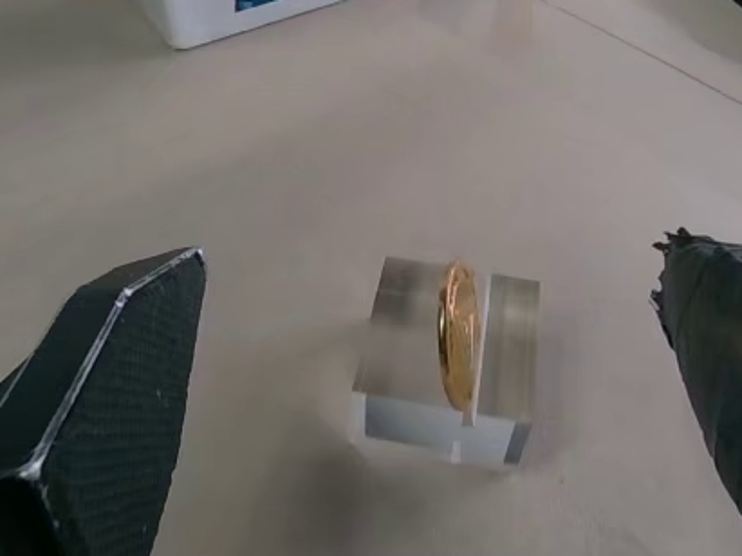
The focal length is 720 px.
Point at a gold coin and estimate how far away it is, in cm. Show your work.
Location: (455, 300)
Edge pixels: (458, 262), (458, 408)
Apparent size = 408 - 262 = 146 px
True size ≈ 2.8 cm
Distance = focal length * true size / apparent size = 720 * 2.8 / 146 = 13.8 cm
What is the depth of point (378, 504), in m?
0.131
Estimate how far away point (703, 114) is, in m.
0.218
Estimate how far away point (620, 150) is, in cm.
20.4
